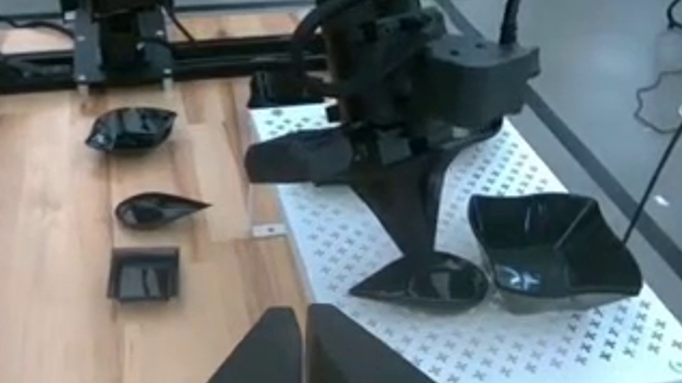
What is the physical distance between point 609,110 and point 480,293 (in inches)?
96.35

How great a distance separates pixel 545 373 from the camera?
0.418m

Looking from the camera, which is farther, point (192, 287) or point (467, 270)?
point (192, 287)

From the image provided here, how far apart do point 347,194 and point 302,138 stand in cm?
15.2

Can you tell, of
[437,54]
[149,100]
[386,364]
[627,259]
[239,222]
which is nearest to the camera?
[386,364]

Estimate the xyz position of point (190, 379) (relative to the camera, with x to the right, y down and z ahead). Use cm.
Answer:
(-12.0, 15.0, 53.9)

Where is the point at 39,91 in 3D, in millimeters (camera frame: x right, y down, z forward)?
(-380, -127, 839)

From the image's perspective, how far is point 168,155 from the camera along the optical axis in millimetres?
764

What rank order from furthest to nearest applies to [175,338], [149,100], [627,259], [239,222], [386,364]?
[149,100] > [239,222] > [175,338] > [627,259] > [386,364]

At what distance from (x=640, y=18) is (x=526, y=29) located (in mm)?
559

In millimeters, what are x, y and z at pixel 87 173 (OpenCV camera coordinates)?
(-275, -20, 725)

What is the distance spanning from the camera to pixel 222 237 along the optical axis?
0.670 m

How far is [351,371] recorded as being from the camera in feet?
0.266

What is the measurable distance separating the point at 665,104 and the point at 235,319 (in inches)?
100.70

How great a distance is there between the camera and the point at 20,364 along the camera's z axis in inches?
20.77

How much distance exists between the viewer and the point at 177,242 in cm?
65.8

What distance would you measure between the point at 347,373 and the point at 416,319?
362 mm

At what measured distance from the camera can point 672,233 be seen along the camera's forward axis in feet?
7.365

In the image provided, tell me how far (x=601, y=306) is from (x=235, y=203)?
375 millimetres

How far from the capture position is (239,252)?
0.657 meters

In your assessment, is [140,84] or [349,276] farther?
[140,84]

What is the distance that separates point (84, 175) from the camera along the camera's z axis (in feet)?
2.366
